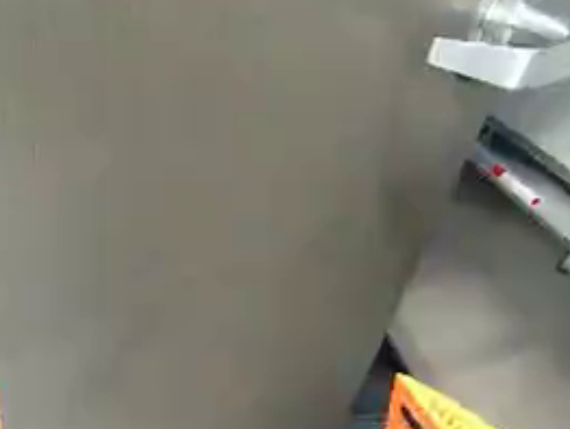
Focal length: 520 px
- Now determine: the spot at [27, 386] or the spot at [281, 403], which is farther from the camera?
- The spot at [281, 403] is the more distant one.
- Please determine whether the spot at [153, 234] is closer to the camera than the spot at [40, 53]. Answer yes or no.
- No.
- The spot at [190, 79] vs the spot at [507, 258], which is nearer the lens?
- The spot at [190, 79] sits closer.
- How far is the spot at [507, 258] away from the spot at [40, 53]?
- Around 1.285 m.
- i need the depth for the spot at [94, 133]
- It's 0.204 m away.
